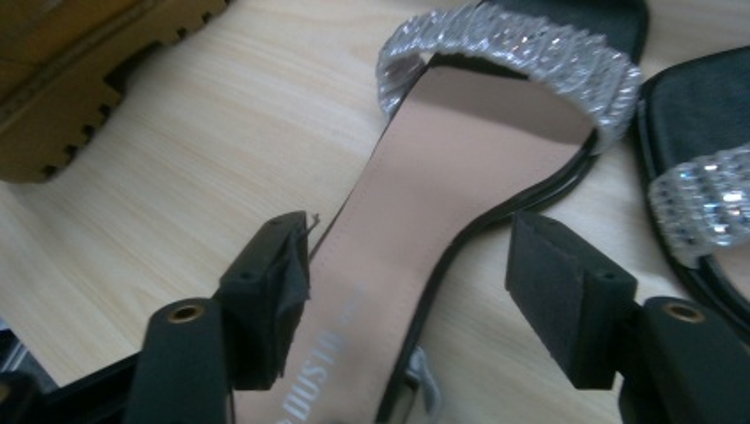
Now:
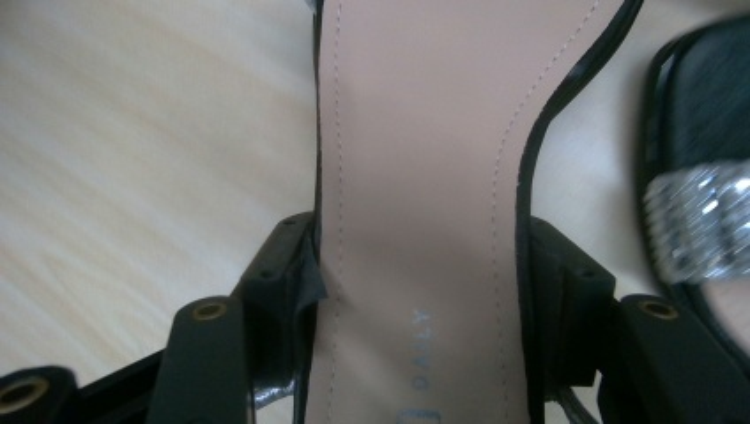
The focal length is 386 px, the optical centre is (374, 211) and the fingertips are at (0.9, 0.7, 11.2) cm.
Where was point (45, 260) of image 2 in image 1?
[132, 294]
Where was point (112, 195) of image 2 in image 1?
[198, 236]
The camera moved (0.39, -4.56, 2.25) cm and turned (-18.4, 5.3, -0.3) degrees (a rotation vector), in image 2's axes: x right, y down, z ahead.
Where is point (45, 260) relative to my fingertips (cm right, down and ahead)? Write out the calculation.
Same point in image 1: (132, 294)
Lens distortion: small
Corrected for the turn = (132, 294) rotated by (18.4, -5.3, 0.3) degrees = (84, 168)
Parallax in y = 168 - 260 = -92 px
Pixels from centre = 168 - 211 = -43 px
Depth = (focal length * move down - pixels from centre * move ahead) / parallax = (386 * (-4.56) - (-43) * 2.25) / (-92) = (-1760.16 - (-96.75)) / (-92) = -1663.41 / (-92) = 18.1 cm
Right of the camera: about -15.6 cm
Down from the camera: about 2.3 cm
From the fingertips = (right, down, depth) - fingertips = (-15.6, 2.3, 18.1) - (0.9, 0.7, 11.2) = (-16.5, 1.6, 6.9) cm
Between the fingers? no
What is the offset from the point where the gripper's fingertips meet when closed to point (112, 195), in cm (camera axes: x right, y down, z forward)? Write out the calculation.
Same point in image 1: (198, 236)
Lens distortion: small
Corrected for the turn = (198, 236) rotated by (18.4, -5.3, 0.3) degrees = (146, 107)
Parallax in y = 107 - 195 = -88 px
Pixels from centre = 107 - 211 = -104 px
Depth = (focal length * move down - pixels from centre * move ahead) / parallax = (386 * (-4.56) - (-104) * 2.25) / (-88) = (-1760.16 - (-234)) / (-88) = -1526.16 / (-88) = 17.3 cm
Right of the camera = (x - centre x) * depth / focal length = (112 - 374) * 17.3 / 386 = -11.7 cm
Down from the camera = (y - centre y) * depth / focal length = (195 - 211) * 17.3 / 386 = -0.7 cm
From the fingertips = (right, down, depth) - fingertips = (-11.7, -0.7, 17.3) - (0.9, 0.7, 11.2) = (-12.6, -1.4, 6.1) cm
Between the fingers? no
